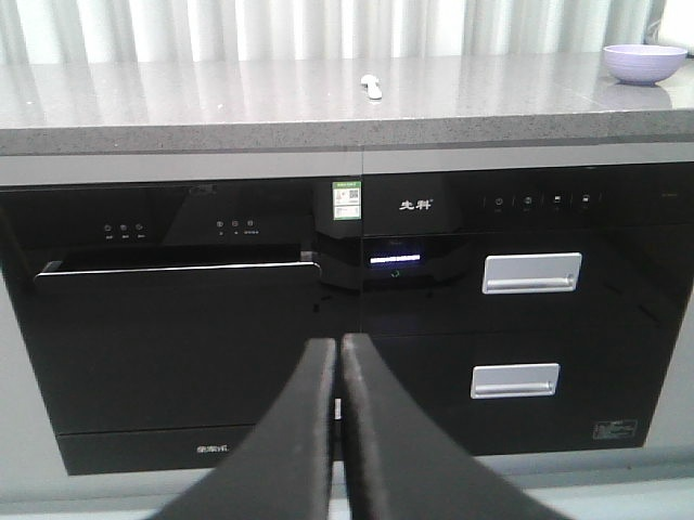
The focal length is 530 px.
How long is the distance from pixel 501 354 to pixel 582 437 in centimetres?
29.4

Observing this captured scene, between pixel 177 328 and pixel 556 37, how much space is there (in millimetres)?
1139

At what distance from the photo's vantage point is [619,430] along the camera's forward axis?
1.108m

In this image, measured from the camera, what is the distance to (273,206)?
33.61 inches

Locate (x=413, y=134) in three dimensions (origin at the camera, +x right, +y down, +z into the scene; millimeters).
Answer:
(119, -154, 799)

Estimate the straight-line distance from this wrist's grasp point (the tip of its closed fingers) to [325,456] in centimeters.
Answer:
4.5

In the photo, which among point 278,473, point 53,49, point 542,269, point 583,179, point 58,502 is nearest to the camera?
point 278,473

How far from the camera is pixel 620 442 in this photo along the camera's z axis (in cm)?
112.4

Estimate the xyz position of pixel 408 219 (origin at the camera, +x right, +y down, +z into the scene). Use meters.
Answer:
(0.121, -0.031, 0.875)

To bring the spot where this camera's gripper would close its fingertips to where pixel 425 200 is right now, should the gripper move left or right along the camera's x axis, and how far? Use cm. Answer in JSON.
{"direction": "right", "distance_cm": 14.7}

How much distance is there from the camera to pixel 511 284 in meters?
0.938

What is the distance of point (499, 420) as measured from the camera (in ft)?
3.557

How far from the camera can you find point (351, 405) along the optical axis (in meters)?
0.095

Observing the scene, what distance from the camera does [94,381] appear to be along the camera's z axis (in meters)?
0.974

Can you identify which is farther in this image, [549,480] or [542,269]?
[549,480]

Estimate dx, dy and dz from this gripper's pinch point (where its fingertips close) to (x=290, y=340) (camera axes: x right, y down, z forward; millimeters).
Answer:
(-78, 153, 845)

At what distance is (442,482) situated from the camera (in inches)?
2.59

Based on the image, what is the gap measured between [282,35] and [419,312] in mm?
821

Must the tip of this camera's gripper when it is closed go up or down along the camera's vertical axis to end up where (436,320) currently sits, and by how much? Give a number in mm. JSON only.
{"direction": "down", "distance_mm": 116}

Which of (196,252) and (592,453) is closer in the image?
(196,252)

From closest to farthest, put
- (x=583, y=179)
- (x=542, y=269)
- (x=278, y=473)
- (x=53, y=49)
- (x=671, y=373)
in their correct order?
(x=278, y=473)
(x=583, y=179)
(x=542, y=269)
(x=671, y=373)
(x=53, y=49)

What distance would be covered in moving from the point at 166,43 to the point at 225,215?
73.0cm

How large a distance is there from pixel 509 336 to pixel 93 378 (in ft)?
2.465

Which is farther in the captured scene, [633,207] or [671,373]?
[671,373]

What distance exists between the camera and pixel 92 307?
2.971 ft

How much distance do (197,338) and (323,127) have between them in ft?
1.427

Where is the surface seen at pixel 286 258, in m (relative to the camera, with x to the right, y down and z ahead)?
(-0.078, 0.033, 0.892)
